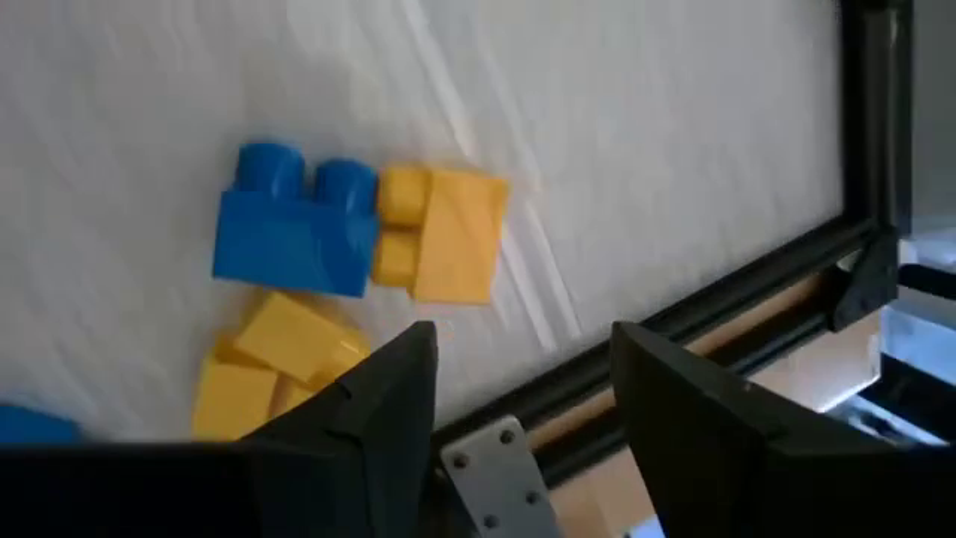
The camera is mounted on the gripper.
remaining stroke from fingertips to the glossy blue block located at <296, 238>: 10.4 cm
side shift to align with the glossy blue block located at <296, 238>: 8.8 cm left
